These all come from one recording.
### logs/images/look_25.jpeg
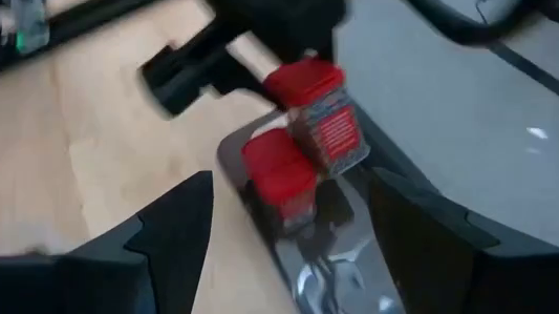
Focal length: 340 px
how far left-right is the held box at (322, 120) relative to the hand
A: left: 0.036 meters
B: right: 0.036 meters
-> B: right: 0.036 meters
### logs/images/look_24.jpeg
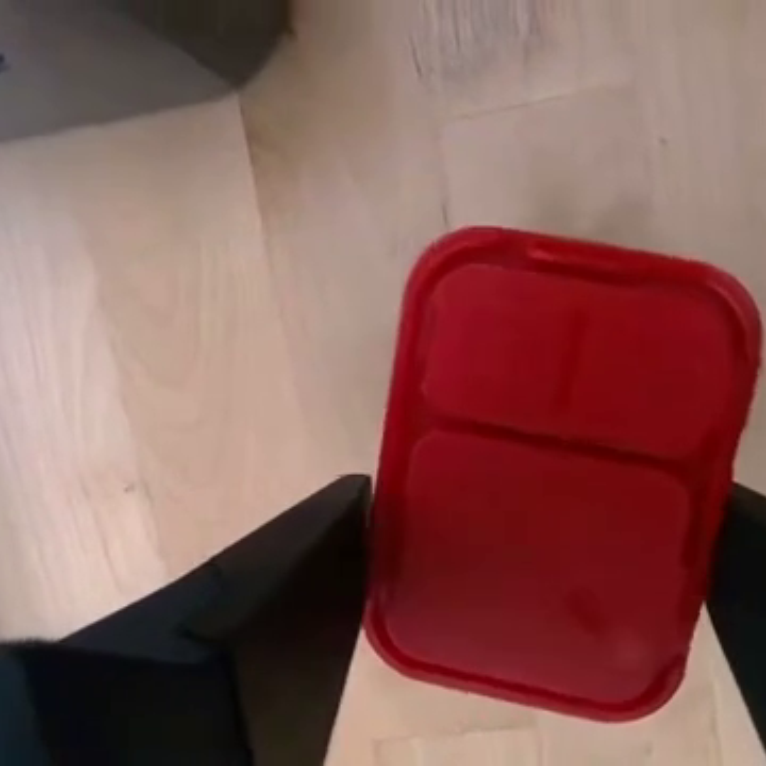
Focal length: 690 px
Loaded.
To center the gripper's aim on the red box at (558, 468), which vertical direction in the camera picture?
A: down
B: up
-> B: up
